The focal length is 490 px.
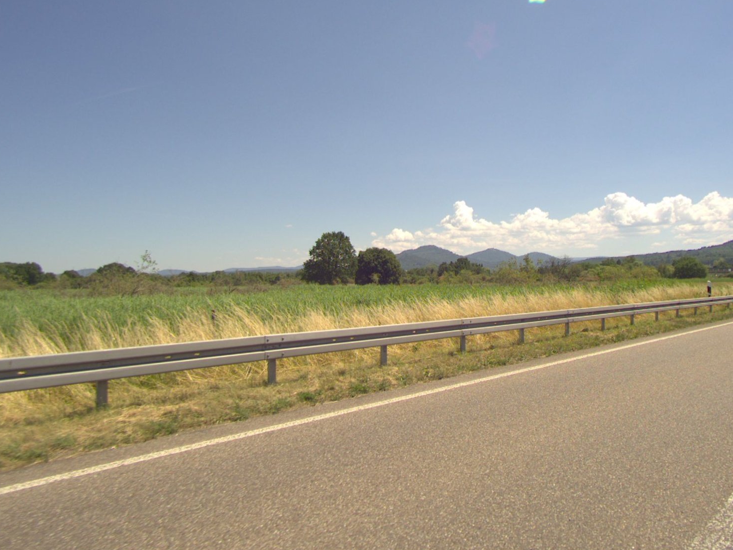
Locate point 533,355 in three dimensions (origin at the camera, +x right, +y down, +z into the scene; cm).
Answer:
(312, 143, 914)

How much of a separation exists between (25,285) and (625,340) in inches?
1468

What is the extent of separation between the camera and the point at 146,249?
3870 cm

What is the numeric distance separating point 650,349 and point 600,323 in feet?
12.7

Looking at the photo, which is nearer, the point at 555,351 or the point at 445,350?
the point at 445,350

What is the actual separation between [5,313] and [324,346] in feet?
75.1

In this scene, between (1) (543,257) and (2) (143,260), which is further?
(1) (543,257)

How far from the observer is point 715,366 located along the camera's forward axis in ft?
26.2

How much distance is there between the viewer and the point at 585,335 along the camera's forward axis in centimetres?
1139

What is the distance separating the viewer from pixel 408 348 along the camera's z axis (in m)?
10.3

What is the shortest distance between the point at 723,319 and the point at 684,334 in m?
5.76

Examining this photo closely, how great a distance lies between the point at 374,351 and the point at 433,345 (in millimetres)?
1594

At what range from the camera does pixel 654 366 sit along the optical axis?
809cm

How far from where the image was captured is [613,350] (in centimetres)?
970

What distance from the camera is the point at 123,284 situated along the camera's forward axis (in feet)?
129

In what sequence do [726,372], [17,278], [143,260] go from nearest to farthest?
[726,372], [17,278], [143,260]

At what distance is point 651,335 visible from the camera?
1217 centimetres

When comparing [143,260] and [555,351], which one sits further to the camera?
[143,260]

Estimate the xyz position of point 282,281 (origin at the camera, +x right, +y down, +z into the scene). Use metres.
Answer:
(-10.88, 0.81, 64.85)

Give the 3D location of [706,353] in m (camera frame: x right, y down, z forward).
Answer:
(6.59, 1.46, 9.42)

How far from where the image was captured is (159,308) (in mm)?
23603

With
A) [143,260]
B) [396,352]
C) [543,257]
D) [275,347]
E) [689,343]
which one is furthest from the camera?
[543,257]

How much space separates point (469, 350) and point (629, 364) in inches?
106
